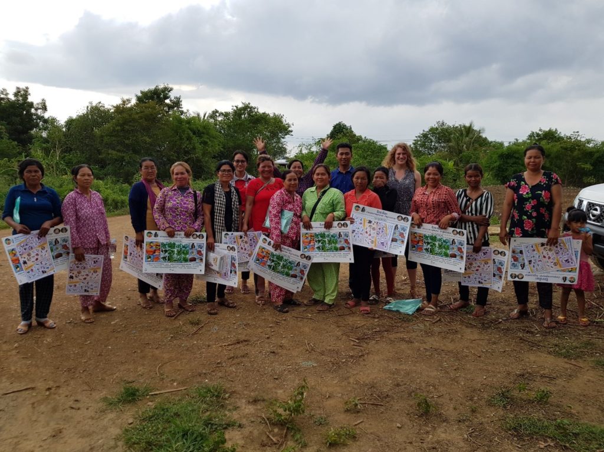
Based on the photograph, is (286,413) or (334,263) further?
(334,263)

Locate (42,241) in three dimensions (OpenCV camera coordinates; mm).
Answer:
(-2767, 161, 4445)

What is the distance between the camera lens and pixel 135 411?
309cm

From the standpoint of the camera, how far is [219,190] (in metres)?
5.01

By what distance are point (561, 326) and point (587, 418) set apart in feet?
6.16

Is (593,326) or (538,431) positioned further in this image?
(593,326)

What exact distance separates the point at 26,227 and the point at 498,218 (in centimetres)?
1181

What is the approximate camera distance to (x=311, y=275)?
536 cm

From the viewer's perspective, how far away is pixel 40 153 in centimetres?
2144

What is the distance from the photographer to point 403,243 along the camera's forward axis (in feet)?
15.5

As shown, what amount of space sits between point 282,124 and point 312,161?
1735 centimetres

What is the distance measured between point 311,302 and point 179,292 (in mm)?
1671

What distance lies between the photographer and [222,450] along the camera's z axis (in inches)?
103

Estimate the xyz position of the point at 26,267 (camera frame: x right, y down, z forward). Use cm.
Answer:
(-286, 43, 432)

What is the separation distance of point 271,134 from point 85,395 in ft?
110

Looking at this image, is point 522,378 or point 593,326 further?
point 593,326

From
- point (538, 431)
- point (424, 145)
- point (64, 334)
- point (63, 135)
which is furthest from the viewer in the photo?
point (424, 145)

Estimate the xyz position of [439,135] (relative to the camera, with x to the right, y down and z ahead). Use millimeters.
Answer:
(13311, -8751, 40250)

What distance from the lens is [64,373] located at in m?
3.75

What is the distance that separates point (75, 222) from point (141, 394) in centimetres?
236

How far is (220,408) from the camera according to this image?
10.3ft

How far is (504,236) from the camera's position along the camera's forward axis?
4582 mm

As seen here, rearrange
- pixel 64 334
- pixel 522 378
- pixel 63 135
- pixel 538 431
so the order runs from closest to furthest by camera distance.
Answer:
pixel 538 431, pixel 522 378, pixel 64 334, pixel 63 135
